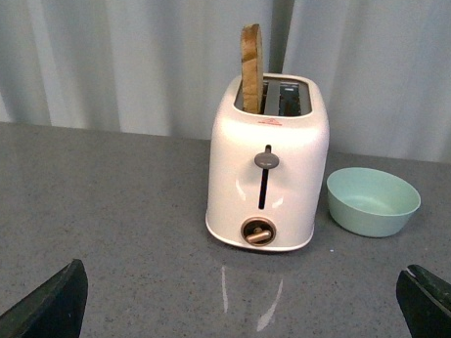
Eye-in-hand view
Question: When the bowl at [373, 203] is moved over to the toaster, does it end up farther from the camera or closer to it?
Answer: Closer.

Question: To get to the toaster in this view, which way must the bowl at [373, 203] slide, left or right?
Answer: Left.

Question: With the gripper fingers opening to 50 mm, is the toaster narrow enough to fit between them? True or false?
Answer: False.

